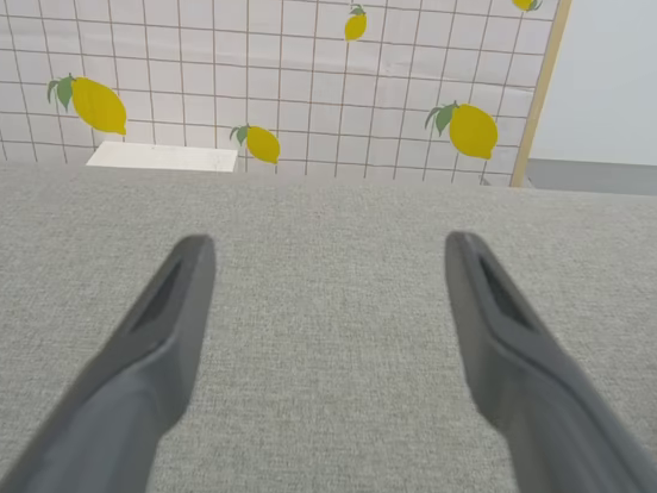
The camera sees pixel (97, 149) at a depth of 0.897 m.
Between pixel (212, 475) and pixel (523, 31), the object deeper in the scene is pixel (523, 31).
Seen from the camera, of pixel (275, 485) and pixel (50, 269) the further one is pixel (50, 269).
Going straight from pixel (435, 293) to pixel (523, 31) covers 0.663 m.
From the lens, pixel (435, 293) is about 0.300 m away.
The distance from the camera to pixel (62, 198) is 0.354 m.
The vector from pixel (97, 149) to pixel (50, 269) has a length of 0.670 m.
